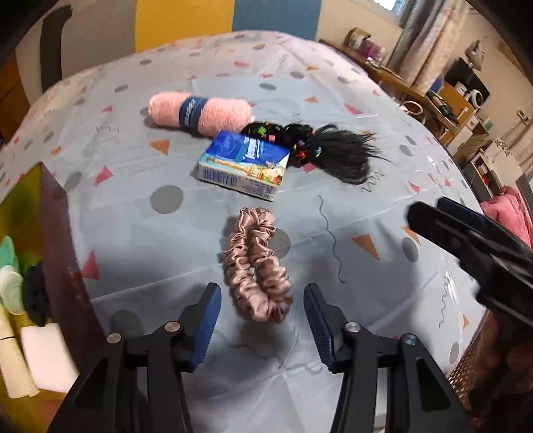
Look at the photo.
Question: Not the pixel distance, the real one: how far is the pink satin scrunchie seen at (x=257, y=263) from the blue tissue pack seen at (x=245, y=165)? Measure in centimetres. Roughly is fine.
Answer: 8cm

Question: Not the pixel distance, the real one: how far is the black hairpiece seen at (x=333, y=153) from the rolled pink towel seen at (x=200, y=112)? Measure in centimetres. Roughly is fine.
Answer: 15cm

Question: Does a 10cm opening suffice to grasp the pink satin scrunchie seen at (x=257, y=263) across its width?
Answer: yep

